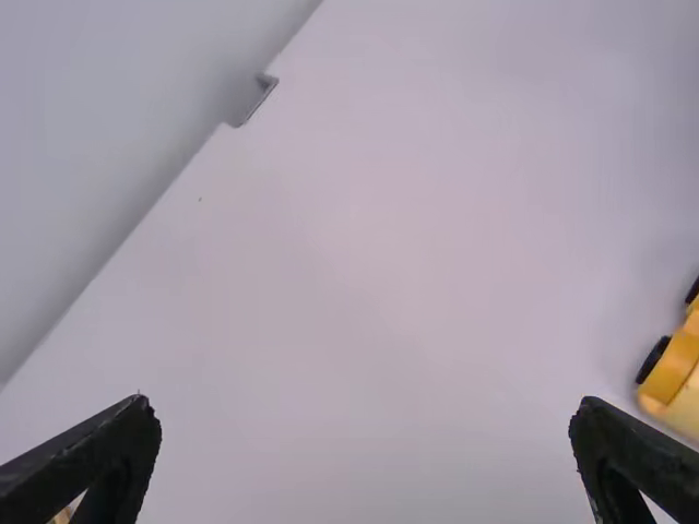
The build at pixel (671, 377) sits 0.163 m from the gripper's fingertips.
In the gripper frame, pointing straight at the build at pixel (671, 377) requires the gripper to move down.
